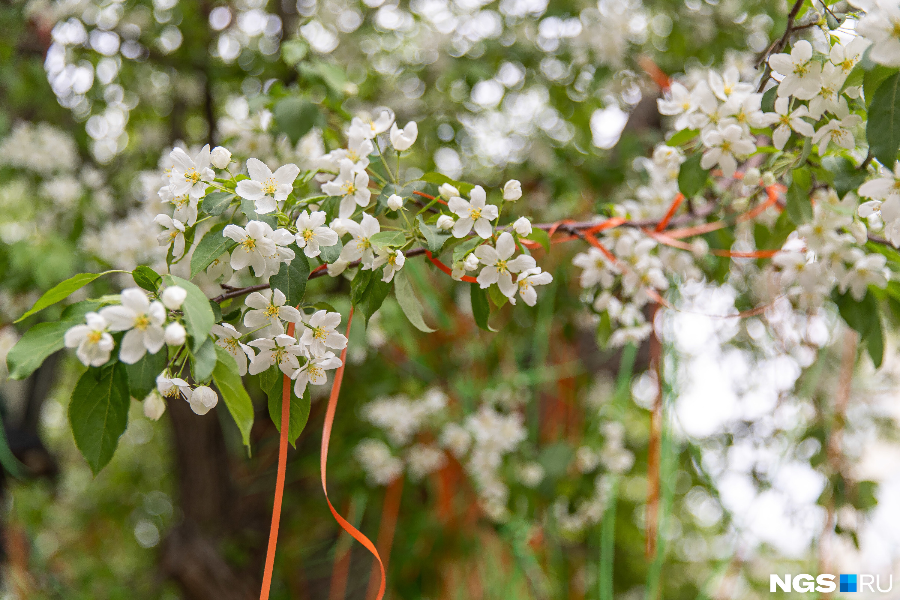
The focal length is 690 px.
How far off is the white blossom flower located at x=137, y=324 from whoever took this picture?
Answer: About 33.0 centimeters
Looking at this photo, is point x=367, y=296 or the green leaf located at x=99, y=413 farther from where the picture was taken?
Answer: Point x=367, y=296
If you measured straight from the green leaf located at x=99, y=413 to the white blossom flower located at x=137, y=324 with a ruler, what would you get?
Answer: About 6.0 centimeters
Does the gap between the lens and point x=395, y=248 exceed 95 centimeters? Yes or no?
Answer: No
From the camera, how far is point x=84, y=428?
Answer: About 35.2 centimeters
